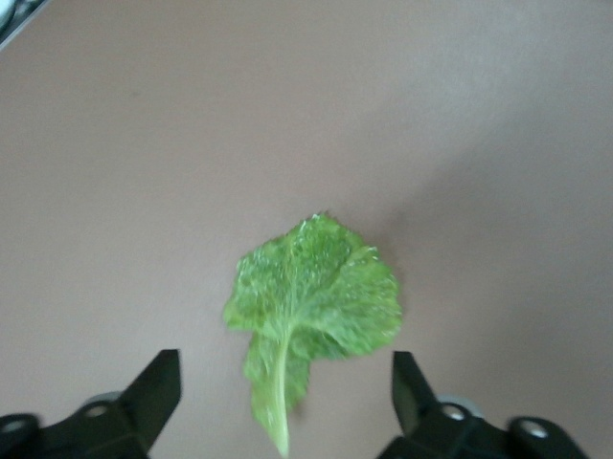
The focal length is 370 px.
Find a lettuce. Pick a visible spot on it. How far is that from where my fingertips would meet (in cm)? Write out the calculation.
Where the fingertips would meet: pixel (286, 373), depth: about 16.4 cm
Lettuce: pixel (316, 292), depth: about 27.6 cm
Forward = object depth - fingertip depth = 27.6 - 16.4 = 11.2 cm
Right of the fingertips: about 1.6 cm
Down from the fingertips: about -1.9 cm
Total distance = sqrt(forward^2 + right^2 + down^2) = sqrt(11.2^2 + 1.6^2 + (-1.9)^2) = 11.5 cm
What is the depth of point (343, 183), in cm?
28.7
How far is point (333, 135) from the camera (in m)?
0.287
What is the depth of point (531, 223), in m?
0.278
